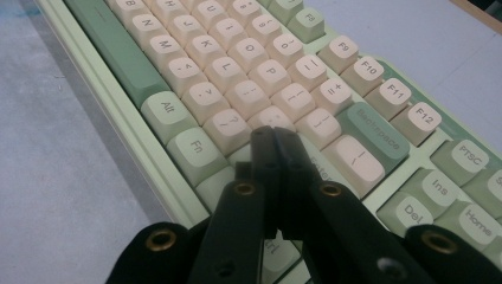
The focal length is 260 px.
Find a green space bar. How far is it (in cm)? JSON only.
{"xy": [140, 79], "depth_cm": 11.9}
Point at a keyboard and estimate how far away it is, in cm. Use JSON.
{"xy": [203, 70], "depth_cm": 13.5}
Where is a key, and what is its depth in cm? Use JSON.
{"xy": [461, 159], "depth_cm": 12.1}
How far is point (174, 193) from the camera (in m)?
0.10
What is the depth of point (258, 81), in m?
0.13
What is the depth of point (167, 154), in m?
0.11
